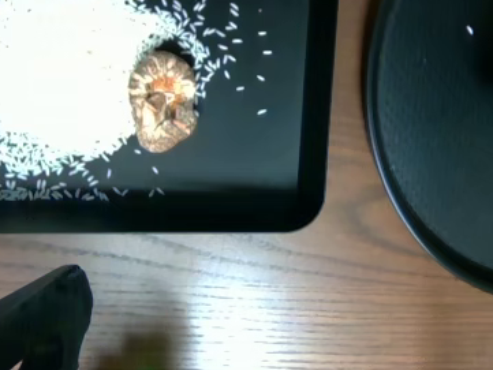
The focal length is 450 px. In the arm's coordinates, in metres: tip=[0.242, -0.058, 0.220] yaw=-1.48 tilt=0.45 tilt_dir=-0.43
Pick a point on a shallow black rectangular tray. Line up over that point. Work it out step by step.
Shallow black rectangular tray: pixel (243, 175)
Going straight down, the gripper lands at: (225, 154)
Gap right in the picture ~ 0.013 m
Gap up in the picture ~ -0.015 m
Picture right, in the arm's axes = (cos(yaw), sin(yaw)) = (cos(-1.48), sin(-1.48)) = (0.091, -0.996)
Picture up, in the arm's axes = (-sin(yaw), cos(yaw)) = (0.996, 0.091)
Move = gap right * picture right + gap up * picture up = 0.013 * (0.091, -0.996) + (-0.015) * (0.996, 0.091) = (-0.014, -0.014) m
New position = tip + move = (0.242, -0.058) + (-0.014, -0.014) = (0.228, -0.072) m
Distance to move = sqrt((-0.014)**2 + (-0.014)**2) = 0.01980 m
Lined up before moving (within 0.02 m)? 0.01980 < 0.02, so yes
